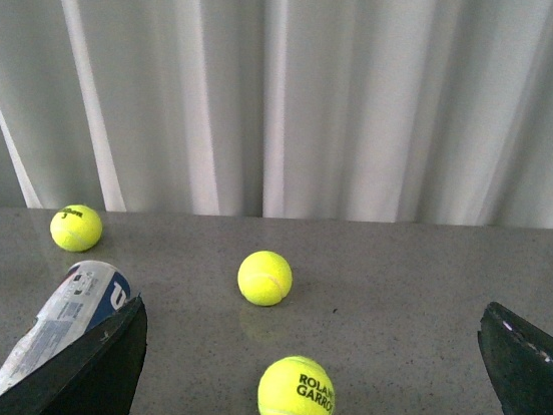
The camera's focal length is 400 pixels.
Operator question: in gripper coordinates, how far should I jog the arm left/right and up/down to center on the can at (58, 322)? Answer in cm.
left by 21.4 cm, down by 20.3 cm
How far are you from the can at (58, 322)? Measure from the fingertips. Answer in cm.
around 35.8 cm
